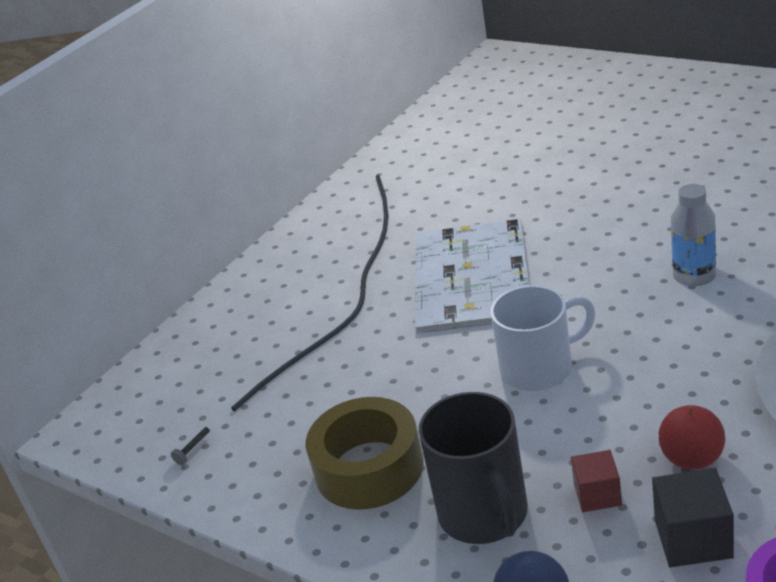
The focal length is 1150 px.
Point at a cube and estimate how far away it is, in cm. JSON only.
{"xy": [693, 517], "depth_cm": 98.8}
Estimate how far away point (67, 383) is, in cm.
135.8
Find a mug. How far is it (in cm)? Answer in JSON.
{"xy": [539, 346], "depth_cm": 120.5}
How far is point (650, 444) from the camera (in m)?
1.147
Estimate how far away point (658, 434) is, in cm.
115.6
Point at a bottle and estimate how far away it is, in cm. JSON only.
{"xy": [693, 238], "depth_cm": 129.7}
